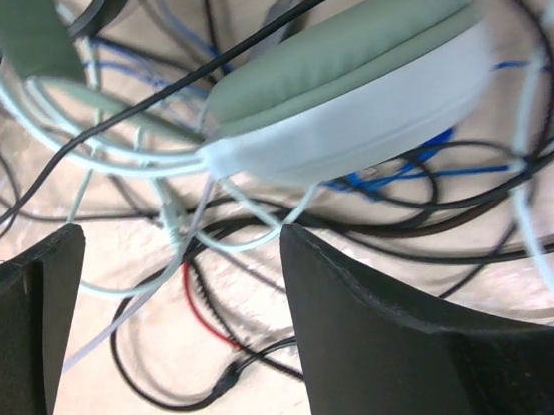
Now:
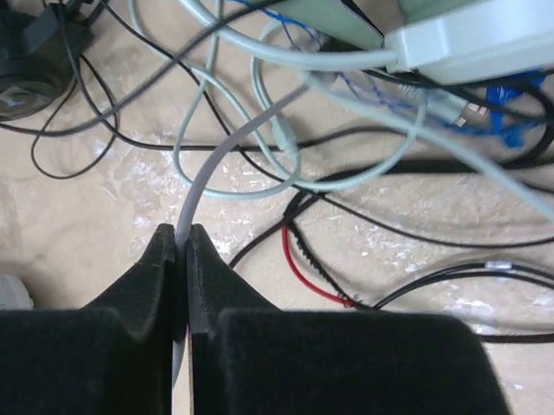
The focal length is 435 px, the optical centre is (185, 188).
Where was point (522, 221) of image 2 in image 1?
hidden
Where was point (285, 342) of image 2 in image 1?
on the gripper
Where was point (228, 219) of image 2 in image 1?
[123, 291]
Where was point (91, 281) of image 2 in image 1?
hidden
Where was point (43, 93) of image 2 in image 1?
out of view
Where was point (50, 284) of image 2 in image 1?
out of view
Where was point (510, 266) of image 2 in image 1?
hidden
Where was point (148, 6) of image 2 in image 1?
hidden
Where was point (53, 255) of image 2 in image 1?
out of view
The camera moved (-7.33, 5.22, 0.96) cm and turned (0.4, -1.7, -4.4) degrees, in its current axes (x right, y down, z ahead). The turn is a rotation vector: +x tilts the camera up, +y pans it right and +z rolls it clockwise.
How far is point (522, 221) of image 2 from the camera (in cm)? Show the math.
In image 1: hidden, so can't triangulate
Estimated depth ≈ 22.0 cm
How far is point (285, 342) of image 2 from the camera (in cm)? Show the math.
In image 1: it moves with the camera, so can't triangulate
Estimated depth ≈ 3.3 cm
